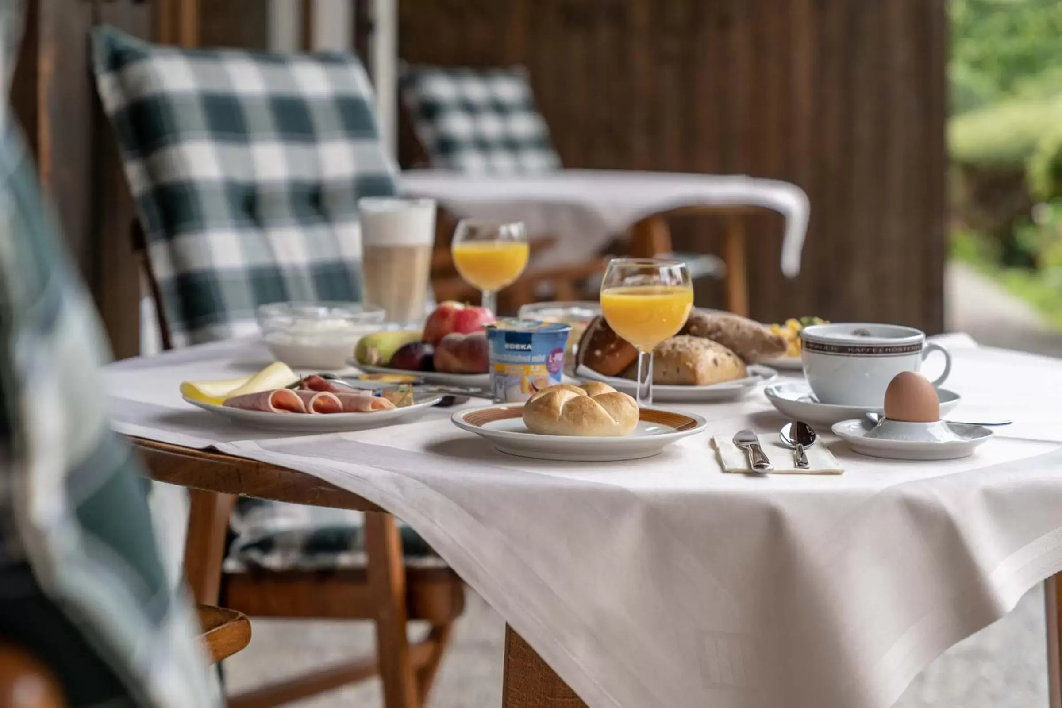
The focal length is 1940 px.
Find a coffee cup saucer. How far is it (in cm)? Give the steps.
Position in the image: (829, 413)
Edge pixels: (763, 394), (957, 405)
Size in the image = √((957 − 763)² + (405 − 394)²) = 194 px
Real size ≈ 17.2 cm
Depth = focal length × real size / size in the image = 1940 × 17.2 / 194 = 172.0 cm
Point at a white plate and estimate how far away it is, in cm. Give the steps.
Position in the image: (576, 446)
Edge pixels: (455, 425), (703, 429)
Size in the image = √((703 − 455)² + (429 − 425)²) = 248 px
Real size ≈ 20.2 cm
Depth = focal length × real size / size in the image = 1940 × 20.2 / 248 = 158.0 cm
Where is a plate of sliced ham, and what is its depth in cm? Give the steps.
Position in the image: (316, 409)
Edge pixels: (184, 398), (430, 409)
Size in the image = √((430 − 184)² + (409 − 398)²) = 246 px
Real size ≈ 21.2 cm
Depth = focal length × real size / size in the image = 1940 × 21.2 / 246 = 167.2 cm
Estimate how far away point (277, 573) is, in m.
2.066
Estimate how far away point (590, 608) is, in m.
1.467
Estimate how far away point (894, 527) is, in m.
1.466
